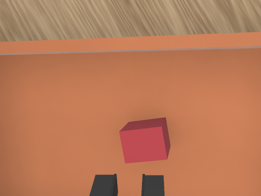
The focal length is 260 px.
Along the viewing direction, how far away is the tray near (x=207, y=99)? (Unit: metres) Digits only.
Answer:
0.171
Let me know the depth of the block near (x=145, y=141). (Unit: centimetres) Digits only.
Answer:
16.0
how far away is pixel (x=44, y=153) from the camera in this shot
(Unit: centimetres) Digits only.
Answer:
20.8
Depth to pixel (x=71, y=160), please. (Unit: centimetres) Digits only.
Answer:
20.4
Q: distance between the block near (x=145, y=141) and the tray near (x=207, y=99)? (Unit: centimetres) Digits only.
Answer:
5.1
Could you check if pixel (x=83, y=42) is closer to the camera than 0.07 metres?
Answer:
No
